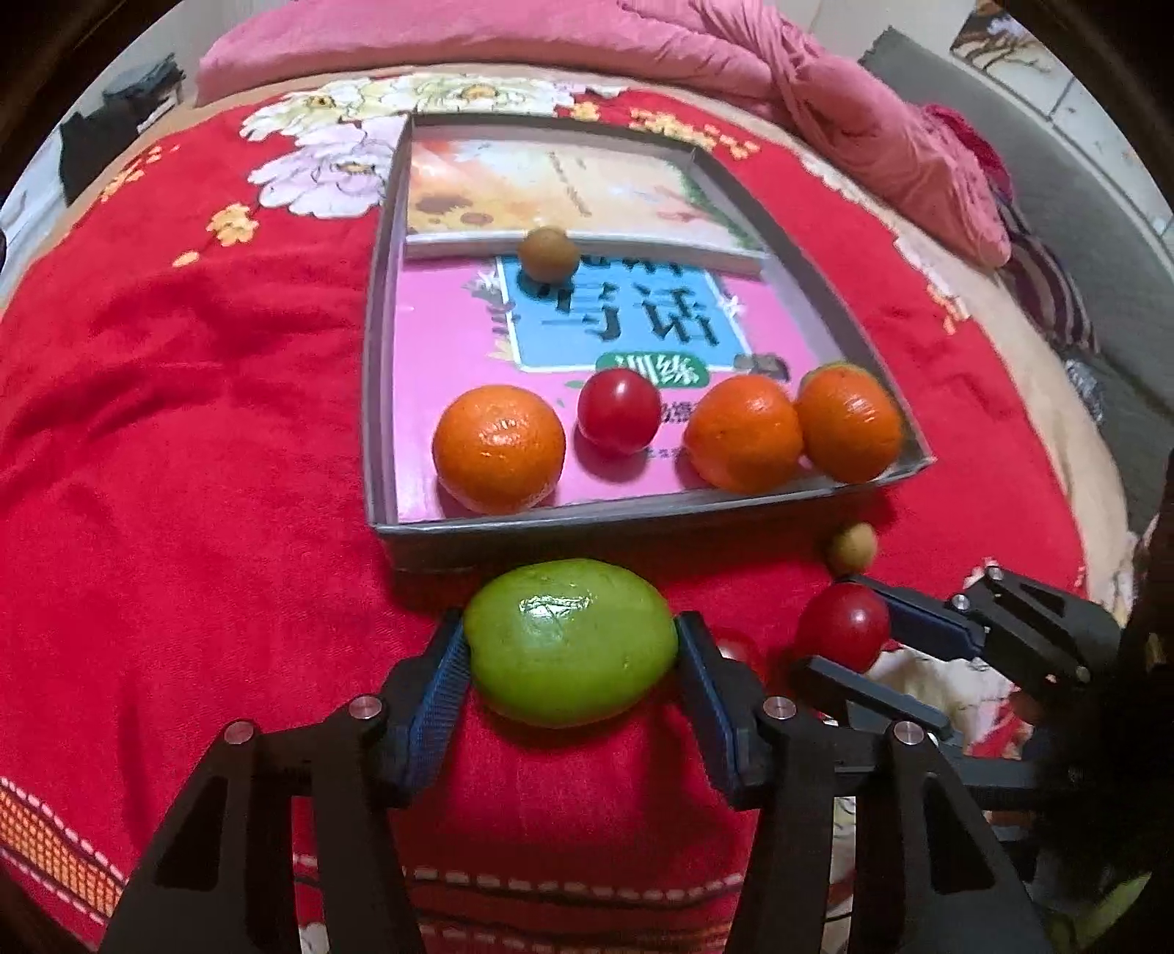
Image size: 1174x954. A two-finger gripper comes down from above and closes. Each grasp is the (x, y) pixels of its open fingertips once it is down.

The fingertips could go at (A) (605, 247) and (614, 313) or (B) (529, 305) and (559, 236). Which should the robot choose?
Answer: B

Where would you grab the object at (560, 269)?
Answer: [[504, 267], [586, 265]]

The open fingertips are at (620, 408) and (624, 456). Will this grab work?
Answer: No

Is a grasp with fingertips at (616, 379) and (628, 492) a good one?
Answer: Yes

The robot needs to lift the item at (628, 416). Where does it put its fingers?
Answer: [[566, 370], [608, 505]]

